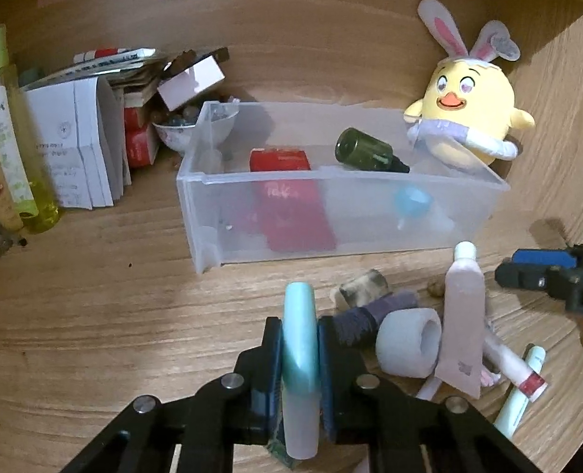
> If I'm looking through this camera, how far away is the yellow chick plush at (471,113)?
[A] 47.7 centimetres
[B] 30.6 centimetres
[B]
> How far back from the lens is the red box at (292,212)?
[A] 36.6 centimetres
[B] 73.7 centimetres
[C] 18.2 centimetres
[C]
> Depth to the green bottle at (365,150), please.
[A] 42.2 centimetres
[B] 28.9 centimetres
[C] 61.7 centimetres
[B]
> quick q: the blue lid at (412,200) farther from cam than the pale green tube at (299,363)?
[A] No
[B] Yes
[B]
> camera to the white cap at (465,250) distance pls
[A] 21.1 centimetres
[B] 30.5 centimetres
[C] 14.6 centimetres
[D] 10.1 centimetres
[A]
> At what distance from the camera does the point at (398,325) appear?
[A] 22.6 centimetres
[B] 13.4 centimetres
[B]
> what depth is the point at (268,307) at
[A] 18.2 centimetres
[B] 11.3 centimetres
[A]
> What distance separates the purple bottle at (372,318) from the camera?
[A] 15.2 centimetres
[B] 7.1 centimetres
[A]
